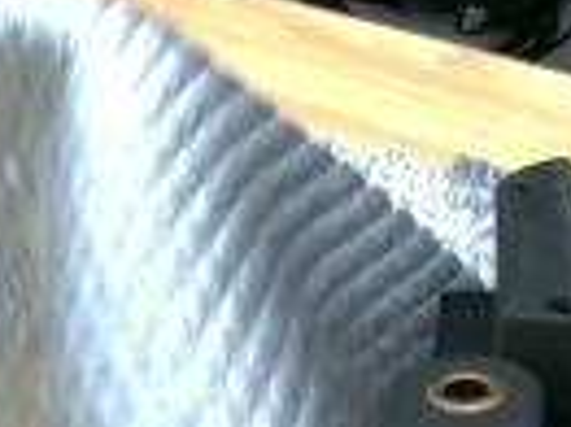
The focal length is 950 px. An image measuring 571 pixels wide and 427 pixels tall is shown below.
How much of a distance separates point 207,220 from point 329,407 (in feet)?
0.078

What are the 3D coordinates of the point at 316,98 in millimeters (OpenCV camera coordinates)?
(15, -52, 431)

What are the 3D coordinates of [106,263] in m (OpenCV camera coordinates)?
(-0.017, 0.005, 0.104)

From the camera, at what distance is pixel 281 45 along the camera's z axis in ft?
1.551

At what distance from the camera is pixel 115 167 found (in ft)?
0.337

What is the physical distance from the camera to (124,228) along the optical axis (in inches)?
4.05

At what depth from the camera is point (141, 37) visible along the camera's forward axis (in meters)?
0.102

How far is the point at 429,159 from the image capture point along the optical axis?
38.1cm

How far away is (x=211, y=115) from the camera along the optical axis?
10.2 centimetres

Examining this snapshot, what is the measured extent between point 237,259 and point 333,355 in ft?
0.049

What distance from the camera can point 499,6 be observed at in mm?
1569

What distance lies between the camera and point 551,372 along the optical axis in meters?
0.077

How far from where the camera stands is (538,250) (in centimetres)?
8.7

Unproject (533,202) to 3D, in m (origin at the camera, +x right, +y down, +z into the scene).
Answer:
(0.026, -0.001, 0.098)
